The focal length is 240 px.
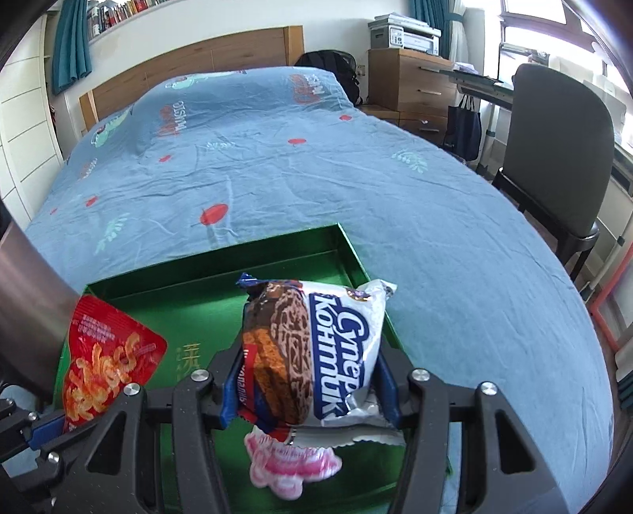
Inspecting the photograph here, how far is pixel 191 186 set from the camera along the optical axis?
0.386m

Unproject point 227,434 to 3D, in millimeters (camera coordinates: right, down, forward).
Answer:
(-55, 114, 128)

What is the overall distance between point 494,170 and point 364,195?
4.960 ft

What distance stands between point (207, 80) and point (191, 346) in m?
1.050

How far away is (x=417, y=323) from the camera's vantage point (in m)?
0.170

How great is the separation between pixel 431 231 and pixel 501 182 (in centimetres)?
71.6

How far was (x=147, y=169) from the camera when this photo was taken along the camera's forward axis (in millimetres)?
494

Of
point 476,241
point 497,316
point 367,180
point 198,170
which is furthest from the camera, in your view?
point 198,170

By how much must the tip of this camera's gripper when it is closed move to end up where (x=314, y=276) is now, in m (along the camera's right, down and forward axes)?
(0.003, -0.026, 0.093)

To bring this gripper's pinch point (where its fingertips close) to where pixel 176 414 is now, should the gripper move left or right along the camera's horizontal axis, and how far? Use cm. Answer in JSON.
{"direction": "left", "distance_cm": 4.1}

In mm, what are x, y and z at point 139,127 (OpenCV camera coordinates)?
(-702, -570, 701)

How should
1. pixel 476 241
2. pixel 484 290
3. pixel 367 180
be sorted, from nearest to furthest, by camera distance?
pixel 484 290
pixel 476 241
pixel 367 180

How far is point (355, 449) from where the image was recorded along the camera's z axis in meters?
0.117

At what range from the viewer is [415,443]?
4.6cm

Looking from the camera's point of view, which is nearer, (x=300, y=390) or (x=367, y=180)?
(x=300, y=390)

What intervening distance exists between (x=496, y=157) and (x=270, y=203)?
1.601 metres

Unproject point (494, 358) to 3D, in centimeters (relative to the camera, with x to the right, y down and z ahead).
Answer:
(14.2, 7.2, 13.6)

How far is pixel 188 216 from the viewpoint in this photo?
1.016 feet

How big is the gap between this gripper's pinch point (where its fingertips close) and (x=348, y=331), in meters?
0.045

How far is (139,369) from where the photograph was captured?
105 mm

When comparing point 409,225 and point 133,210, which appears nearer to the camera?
point 409,225

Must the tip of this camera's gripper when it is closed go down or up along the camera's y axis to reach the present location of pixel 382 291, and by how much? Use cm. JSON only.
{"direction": "up", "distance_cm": 2.5}

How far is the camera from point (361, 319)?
0.092 m

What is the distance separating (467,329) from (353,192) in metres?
0.223

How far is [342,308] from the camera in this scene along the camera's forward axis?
93 mm

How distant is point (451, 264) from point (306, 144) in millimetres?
392
